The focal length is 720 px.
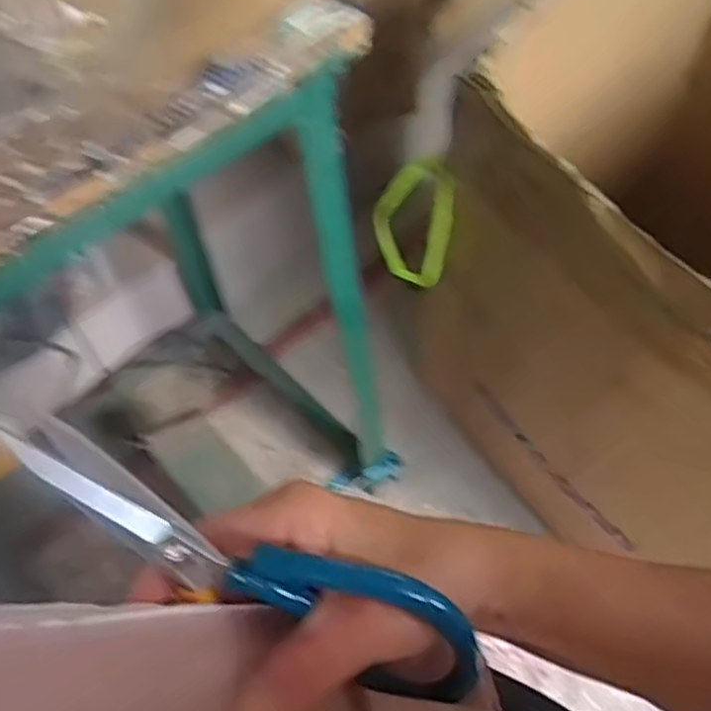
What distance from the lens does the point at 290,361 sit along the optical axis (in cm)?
121.0

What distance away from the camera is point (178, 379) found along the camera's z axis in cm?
117.6

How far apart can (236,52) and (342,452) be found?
2.262 ft

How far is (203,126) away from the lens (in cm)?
43.8

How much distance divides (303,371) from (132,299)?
0.295 metres

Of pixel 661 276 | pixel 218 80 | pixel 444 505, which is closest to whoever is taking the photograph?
pixel 218 80

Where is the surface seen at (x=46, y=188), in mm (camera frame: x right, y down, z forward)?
(-170, -92, 396)

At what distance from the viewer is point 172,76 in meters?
0.462

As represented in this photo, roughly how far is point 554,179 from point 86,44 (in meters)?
0.394

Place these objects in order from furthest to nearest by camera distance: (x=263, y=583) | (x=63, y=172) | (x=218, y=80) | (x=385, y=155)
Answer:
(x=385, y=155) → (x=218, y=80) → (x=63, y=172) → (x=263, y=583)

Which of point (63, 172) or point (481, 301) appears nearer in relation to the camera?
point (63, 172)

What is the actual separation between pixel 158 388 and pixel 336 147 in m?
0.702

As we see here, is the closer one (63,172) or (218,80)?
(63,172)

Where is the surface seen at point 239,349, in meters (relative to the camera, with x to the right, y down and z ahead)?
(-0.184, -0.009, 1.146)

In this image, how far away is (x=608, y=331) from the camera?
0.685 metres

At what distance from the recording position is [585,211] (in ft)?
2.066

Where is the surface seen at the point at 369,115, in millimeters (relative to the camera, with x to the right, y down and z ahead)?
(22, -380, 1151)

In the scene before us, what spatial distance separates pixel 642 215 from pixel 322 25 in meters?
0.845

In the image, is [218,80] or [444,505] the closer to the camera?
[218,80]

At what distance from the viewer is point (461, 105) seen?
2.449ft

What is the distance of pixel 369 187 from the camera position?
4.034ft

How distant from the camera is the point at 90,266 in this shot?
3.287ft

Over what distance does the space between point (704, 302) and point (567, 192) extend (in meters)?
0.151
